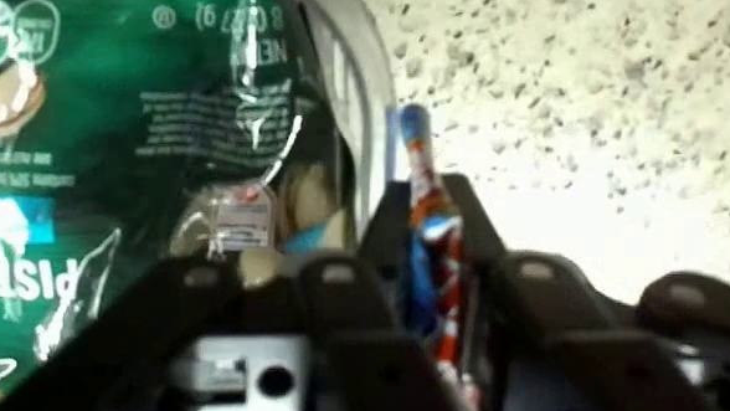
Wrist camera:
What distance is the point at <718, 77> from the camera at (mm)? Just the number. 262
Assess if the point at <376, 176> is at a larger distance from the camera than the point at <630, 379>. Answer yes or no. Yes.
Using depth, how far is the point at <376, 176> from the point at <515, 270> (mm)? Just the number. 70
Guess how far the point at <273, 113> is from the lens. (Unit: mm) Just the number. 204
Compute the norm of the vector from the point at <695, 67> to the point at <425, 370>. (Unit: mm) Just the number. 187
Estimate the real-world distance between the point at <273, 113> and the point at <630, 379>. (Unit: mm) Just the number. 118
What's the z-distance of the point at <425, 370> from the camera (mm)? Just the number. 102
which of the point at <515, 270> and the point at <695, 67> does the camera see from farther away point at <695, 67>
